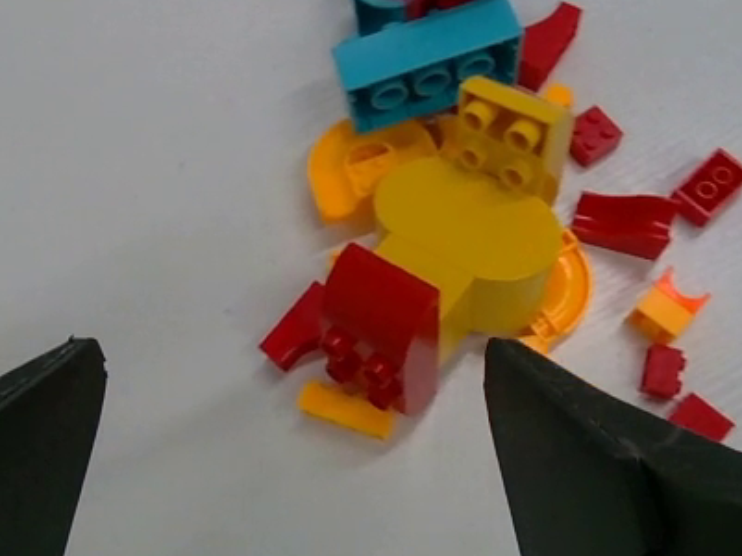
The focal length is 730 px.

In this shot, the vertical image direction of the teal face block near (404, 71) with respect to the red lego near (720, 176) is up.
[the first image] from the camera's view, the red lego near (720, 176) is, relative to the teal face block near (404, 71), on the right.
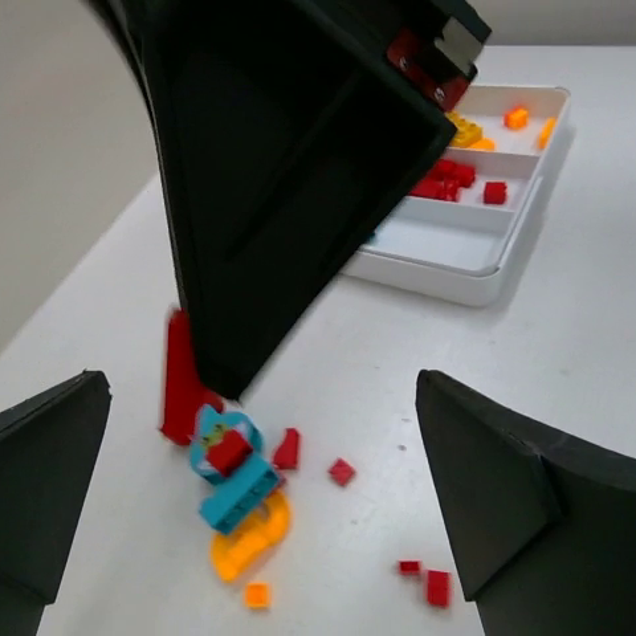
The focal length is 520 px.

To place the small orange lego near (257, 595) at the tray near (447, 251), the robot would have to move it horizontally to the right in the image.
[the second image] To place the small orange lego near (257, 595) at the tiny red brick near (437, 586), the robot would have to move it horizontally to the right in the image.
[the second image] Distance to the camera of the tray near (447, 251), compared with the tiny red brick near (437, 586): farther.
